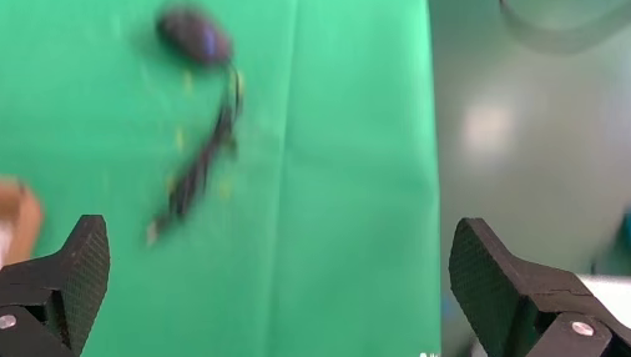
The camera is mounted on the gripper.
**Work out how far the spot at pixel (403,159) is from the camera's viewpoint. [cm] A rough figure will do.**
Around 59 centimetres

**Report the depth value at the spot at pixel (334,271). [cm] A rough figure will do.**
Around 52 centimetres

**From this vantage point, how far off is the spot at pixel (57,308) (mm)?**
Around 114 millimetres

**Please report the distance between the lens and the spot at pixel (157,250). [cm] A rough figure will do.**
Around 51 centimetres

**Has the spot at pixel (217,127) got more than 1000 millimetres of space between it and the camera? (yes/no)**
No

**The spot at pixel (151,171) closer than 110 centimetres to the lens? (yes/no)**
Yes

